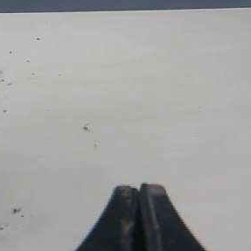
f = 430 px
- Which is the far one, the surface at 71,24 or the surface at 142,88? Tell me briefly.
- The surface at 71,24 is farther.
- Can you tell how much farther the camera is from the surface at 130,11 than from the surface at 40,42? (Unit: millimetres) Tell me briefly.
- Estimated 89 millimetres.
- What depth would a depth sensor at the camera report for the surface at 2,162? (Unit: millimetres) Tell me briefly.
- I'd say 398 millimetres.
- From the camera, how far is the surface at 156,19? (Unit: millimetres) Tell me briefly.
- About 651 millimetres from the camera.
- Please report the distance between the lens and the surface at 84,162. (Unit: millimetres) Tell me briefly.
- 399 millimetres.
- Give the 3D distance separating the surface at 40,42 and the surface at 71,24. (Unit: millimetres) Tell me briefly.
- 71 millimetres or so.
